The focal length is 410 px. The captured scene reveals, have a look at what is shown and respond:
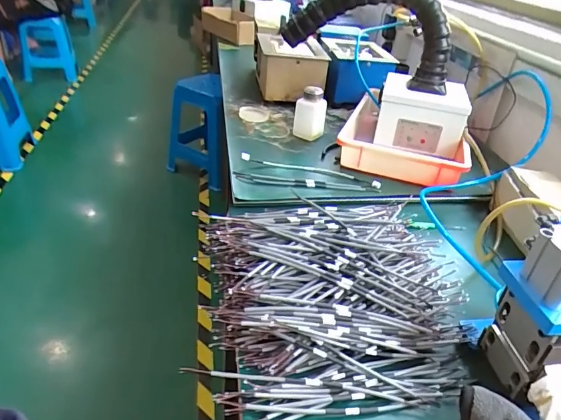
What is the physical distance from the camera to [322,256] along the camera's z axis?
0.494 meters

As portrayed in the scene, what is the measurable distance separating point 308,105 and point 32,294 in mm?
1512

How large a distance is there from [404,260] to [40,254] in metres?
1.797

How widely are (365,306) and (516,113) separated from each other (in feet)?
2.051

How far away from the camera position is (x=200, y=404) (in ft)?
3.908

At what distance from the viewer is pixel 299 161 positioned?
0.806 meters

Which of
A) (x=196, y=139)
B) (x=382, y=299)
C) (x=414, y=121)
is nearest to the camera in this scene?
(x=382, y=299)

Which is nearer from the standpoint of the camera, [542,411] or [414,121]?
[542,411]

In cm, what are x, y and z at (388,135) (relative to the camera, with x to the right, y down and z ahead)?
(22.6, -15.5, 84.6)

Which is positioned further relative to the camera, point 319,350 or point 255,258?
point 255,258

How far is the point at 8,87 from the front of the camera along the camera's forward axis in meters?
2.125

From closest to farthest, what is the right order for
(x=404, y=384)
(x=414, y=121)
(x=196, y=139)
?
1. (x=404, y=384)
2. (x=414, y=121)
3. (x=196, y=139)

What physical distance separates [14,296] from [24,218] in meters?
0.360

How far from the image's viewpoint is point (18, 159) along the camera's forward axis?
2.051 meters

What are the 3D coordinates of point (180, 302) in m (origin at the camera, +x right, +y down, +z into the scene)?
(-0.391, 0.367, 1.672)

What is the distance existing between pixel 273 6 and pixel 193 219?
0.994 meters

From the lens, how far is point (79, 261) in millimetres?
1866

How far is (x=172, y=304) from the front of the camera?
1688mm

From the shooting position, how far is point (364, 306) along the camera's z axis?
0.471m

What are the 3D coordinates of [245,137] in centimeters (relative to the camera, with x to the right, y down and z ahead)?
(-7.0, -15.1, 87.0)

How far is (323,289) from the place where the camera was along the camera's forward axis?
47.3 centimetres

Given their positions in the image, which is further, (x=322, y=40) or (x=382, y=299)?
(x=322, y=40)

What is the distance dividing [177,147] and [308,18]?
4.696ft
